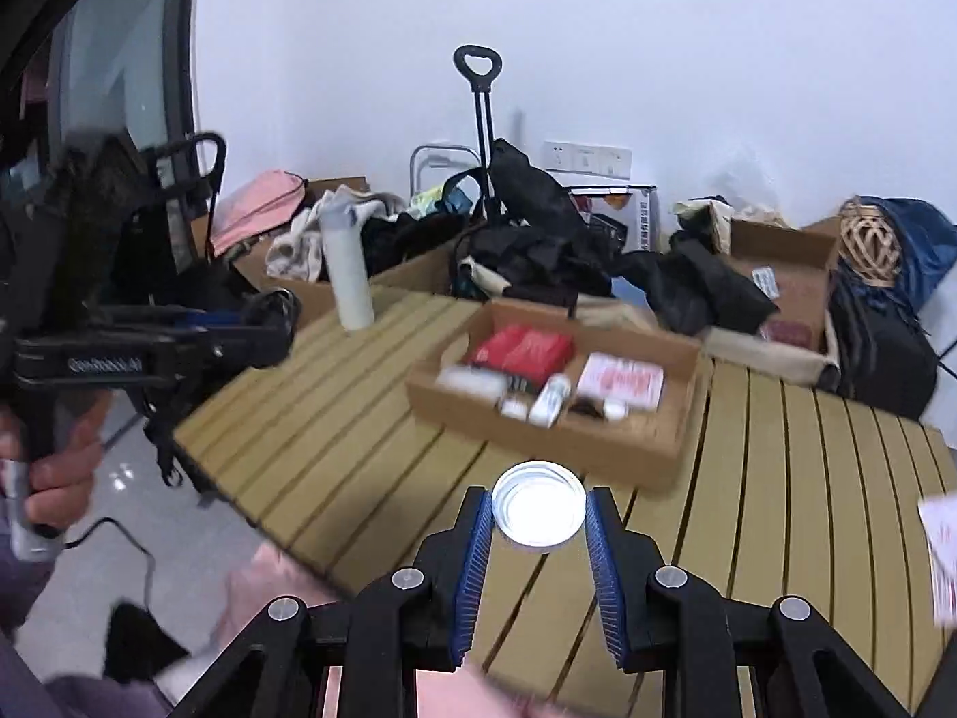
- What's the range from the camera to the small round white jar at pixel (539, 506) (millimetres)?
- 126 millimetres
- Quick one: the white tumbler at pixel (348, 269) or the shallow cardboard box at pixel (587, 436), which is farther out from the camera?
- The white tumbler
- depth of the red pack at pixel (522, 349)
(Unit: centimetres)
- 56.1 centimetres
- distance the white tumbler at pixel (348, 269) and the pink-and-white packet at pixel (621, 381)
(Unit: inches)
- 18.2 inches
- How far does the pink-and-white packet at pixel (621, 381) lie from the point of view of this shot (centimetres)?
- 53.5 centimetres
